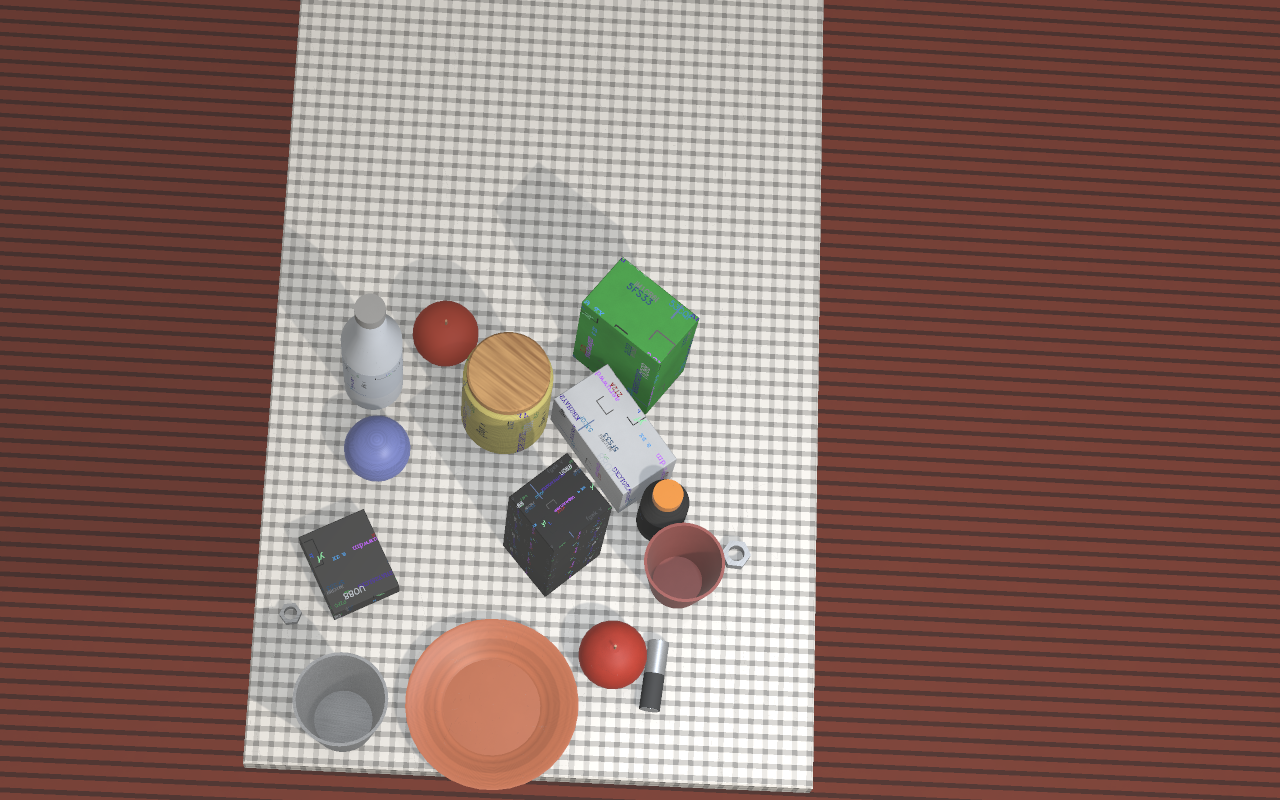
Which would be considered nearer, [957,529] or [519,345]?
[519,345]

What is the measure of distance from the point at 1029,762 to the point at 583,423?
996 millimetres

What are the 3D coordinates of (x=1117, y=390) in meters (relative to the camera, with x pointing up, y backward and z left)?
(0.012, -3.605, -0.627)

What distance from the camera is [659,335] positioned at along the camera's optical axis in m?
2.668

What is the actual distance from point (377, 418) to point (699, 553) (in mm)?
349

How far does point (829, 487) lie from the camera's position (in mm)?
3535

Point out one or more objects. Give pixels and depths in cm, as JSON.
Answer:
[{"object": "cup", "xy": [683, 564], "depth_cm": 277.5}]

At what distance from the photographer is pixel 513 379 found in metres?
2.671

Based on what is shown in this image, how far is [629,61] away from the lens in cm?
293.8

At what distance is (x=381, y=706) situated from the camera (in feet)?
8.632

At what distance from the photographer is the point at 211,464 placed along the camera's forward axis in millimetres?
3481

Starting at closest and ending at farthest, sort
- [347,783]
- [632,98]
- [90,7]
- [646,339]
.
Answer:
[646,339]
[632,98]
[347,783]
[90,7]

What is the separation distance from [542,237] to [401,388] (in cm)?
22.3

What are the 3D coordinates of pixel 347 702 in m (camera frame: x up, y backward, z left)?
(-0.299, -2.708, 0.289)

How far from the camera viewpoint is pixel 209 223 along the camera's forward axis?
140.78 inches

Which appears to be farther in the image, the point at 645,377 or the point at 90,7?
the point at 90,7

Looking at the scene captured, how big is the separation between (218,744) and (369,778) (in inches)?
7.50

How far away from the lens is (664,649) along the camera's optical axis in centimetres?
273.3
